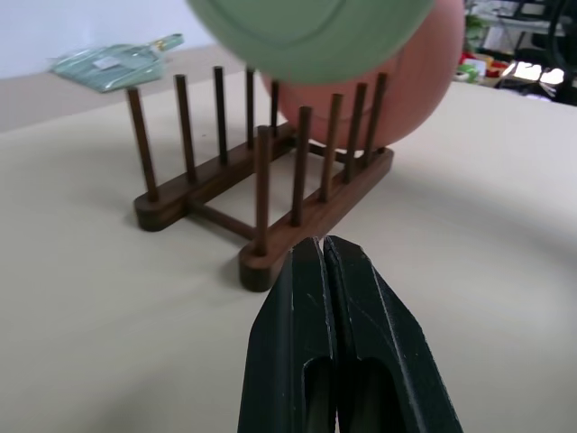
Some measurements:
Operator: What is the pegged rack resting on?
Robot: The rack is sitting on a pale tabletop.
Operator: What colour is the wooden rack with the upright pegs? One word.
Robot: Brown
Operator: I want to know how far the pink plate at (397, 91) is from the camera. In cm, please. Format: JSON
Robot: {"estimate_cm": 27.5}
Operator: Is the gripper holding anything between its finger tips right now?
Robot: No, the fingers are closed with nothing between the tips.
